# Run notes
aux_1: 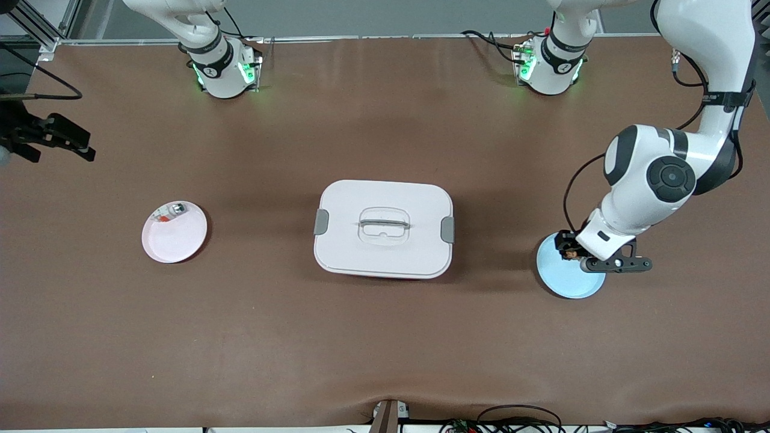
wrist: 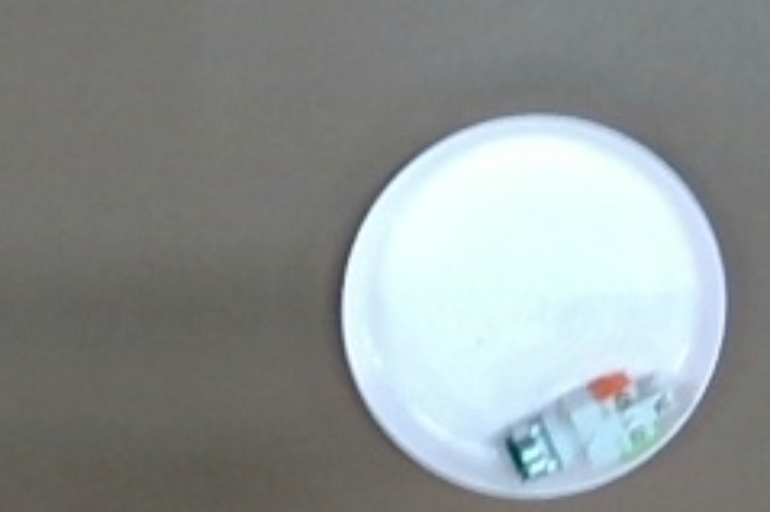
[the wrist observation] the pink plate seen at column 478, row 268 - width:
19 cm
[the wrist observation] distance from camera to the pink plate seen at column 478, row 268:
61 cm
